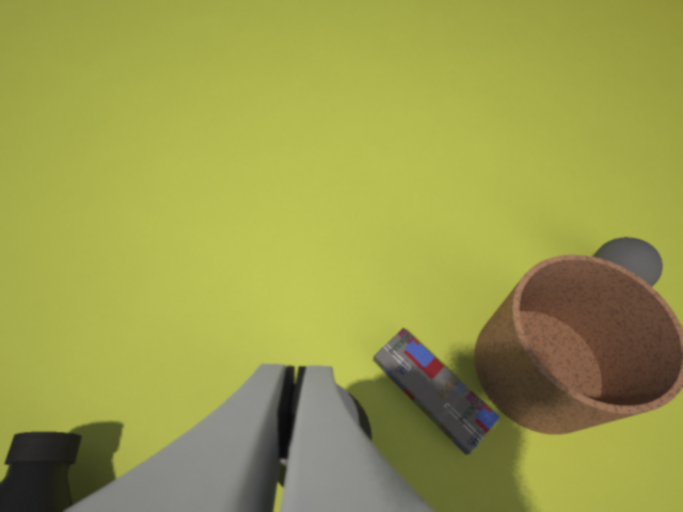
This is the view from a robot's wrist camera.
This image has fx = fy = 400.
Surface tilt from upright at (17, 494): 62 deg
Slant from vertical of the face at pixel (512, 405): 1 deg
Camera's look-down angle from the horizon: 58 deg
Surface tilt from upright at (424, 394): 89 deg
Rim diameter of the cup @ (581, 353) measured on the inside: 8 centimeters
